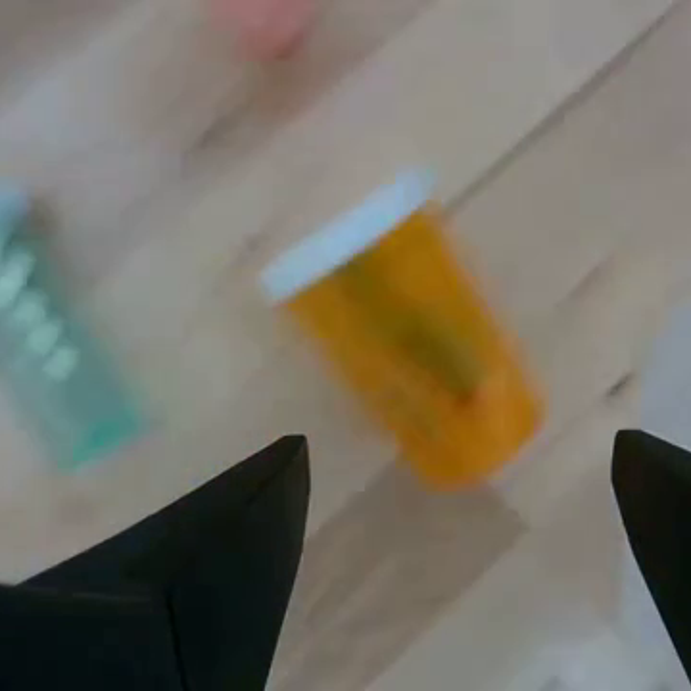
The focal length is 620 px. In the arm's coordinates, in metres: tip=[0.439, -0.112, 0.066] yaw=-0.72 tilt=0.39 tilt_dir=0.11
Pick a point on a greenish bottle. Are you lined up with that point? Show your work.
Greenish bottle: at (18, 325)
Where the gripper would land: (383, 412)
Gap right in the image ≈ -0.088 m
Gap up in the image ≈ 0.023 m
Image right, in the arm's axes = (cos(yaw), sin(yaw)) = (cos(-0.72), sin(-0.72)) = (0.752, -0.659)
Image up, in the arm's axes = (-sin(yaw), cos(yaw)) = (0.659, 0.752)
Move = gap right × image right + gap up × image up = -0.088 × (0.752, -0.659) + 0.023 × (0.659, 0.752) = (-0.051, 0.075) m
Target = tip + move = (0.439, -0.112) + (-0.051, 0.075) = (0.388, -0.037) m
Length of the move = √((-0.051)² + 0.075²) = 0.091 m
Lined up (within 0.02 m)? 0.091 ≥ 0.02, so no
